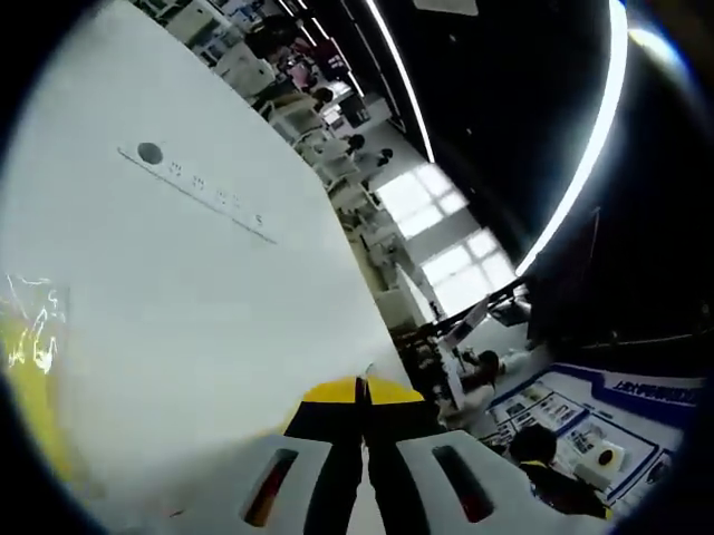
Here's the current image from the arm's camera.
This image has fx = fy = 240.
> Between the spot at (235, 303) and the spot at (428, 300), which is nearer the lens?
the spot at (235, 303)
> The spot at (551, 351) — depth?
3.27 m
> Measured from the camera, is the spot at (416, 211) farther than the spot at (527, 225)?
yes
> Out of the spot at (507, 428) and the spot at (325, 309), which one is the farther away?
the spot at (507, 428)
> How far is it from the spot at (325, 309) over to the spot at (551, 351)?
4.98 m
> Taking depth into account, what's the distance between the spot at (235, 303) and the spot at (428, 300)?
4.70 m
